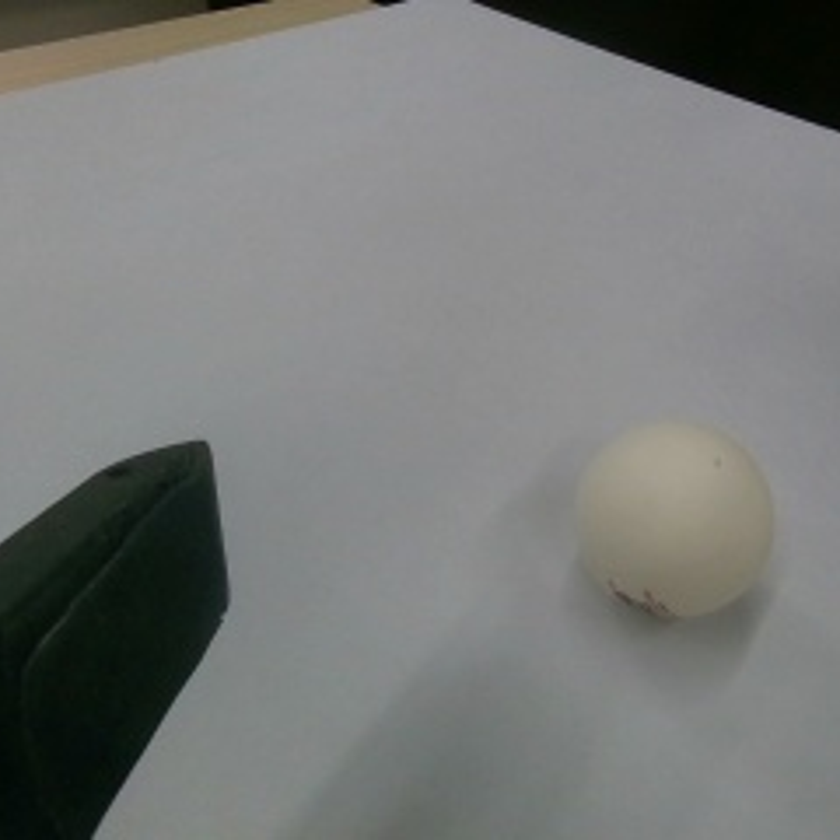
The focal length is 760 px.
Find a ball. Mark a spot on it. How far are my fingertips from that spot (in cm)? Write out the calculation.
Where the fingertips would meet: at (568, 471), depth ≈ 11.4 cm
Ball: at (673, 519), depth ≈ 14.0 cm
Ahead = object depth − fingertip depth = 14.0 − 11.4 = 2.6 cm
Right of the fingertips ≈ 2.2 cm
Down from the fingertips ≈ 1.1 cm
Distance = √(ahead² + right² + down²) = √(2.6² + 2.2² + 1.1²) = 3.6 cm
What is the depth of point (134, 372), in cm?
20.1
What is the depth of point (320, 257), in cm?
24.9
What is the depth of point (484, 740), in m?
0.141
